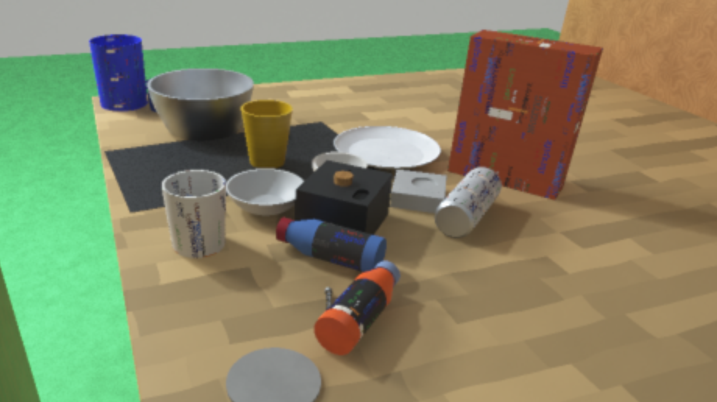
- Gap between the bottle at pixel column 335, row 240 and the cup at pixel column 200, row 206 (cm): 6.4 cm
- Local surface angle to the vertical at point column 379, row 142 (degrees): 87°
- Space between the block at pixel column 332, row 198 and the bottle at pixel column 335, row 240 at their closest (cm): 1.5 cm
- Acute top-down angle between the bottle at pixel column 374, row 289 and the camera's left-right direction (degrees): 63°
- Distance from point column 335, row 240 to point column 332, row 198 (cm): 6.6 cm
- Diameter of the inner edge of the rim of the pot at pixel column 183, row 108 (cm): 17.6 cm
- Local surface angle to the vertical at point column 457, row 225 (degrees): 0°
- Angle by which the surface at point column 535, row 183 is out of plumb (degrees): 0°
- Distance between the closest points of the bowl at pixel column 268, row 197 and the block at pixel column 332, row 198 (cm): 0.9 cm
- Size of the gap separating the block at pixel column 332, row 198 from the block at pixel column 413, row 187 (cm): 2.1 cm
